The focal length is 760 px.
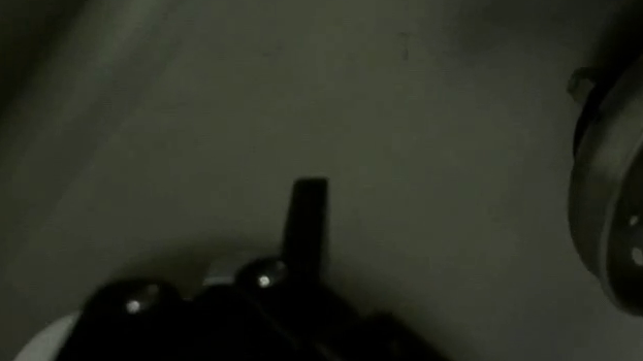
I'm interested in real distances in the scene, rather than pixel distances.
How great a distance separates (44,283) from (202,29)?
0.413 ft

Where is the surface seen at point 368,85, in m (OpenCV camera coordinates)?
(0.015, -0.029, 0.230)

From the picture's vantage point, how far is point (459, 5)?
8.29 inches

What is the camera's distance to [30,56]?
0.785ft

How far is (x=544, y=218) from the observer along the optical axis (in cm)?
22.8

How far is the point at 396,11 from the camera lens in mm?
217

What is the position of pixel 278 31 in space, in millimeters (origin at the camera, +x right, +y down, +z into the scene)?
(-13, -46, 231)

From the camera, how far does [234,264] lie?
274mm

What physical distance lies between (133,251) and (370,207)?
0.095 m

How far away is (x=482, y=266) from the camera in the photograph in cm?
24.2

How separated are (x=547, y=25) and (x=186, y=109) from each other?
11.9cm

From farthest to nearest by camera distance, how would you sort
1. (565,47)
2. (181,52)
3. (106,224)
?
(106,224)
(181,52)
(565,47)

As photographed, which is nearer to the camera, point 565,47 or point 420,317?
point 565,47

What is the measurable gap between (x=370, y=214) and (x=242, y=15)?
0.076m

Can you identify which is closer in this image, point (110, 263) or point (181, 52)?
point (181, 52)

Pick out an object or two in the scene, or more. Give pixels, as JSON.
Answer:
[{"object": "metal stopper", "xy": [612, 166]}]

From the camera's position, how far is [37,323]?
0.306 meters

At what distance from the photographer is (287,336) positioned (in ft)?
0.339
